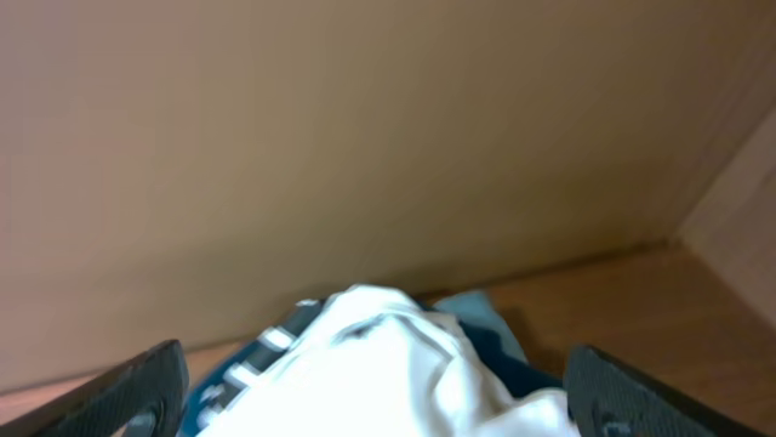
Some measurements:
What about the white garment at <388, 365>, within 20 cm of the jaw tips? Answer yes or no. yes
